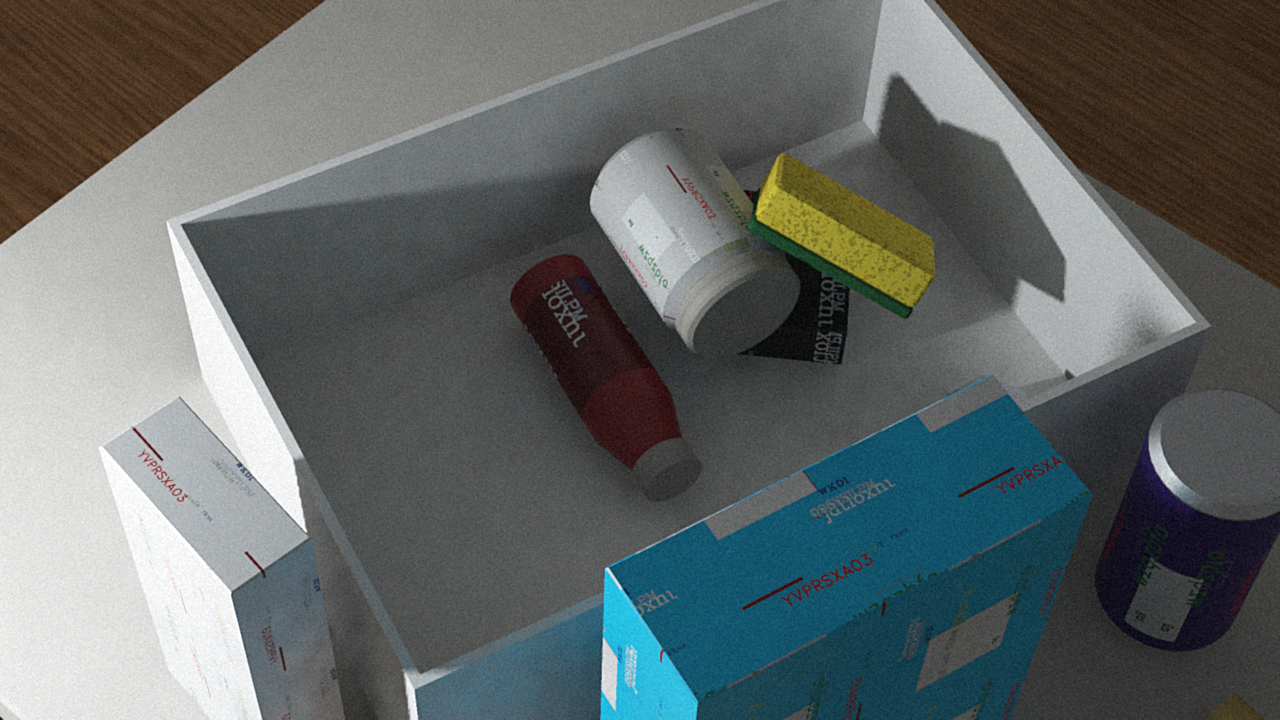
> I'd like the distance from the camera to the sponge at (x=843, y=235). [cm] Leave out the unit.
99.2
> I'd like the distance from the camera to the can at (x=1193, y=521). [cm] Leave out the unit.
89.6
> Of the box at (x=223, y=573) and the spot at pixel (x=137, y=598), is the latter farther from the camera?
Yep.
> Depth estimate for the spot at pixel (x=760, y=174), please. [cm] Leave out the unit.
113.9
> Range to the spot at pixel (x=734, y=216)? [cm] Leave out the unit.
100.3
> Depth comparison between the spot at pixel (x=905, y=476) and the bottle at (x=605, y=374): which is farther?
bottle at (x=605, y=374)
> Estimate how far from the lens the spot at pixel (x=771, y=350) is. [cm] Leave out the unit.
106.4
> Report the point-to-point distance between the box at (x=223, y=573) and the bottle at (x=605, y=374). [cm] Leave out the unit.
27.1
